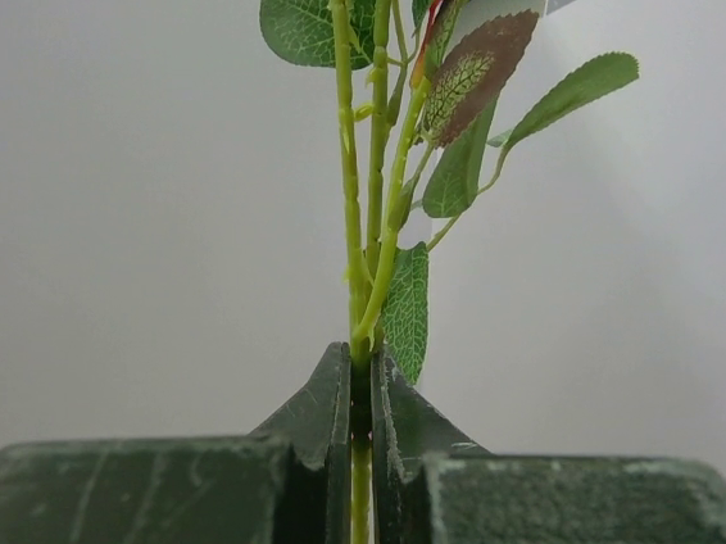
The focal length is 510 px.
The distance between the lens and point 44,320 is 509 millimeters.
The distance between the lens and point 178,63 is 542 millimeters.
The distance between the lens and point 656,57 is 395 millimeters.
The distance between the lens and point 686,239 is 375 millimeters.
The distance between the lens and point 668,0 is 386 millimeters.
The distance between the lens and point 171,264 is 559 millimeters.
